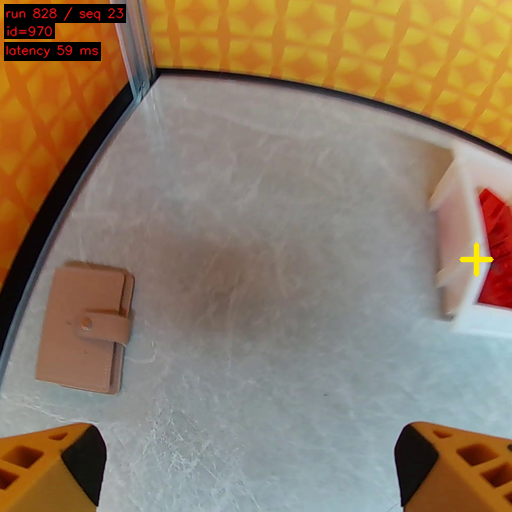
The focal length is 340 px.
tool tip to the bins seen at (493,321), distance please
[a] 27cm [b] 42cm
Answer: [a] 27cm
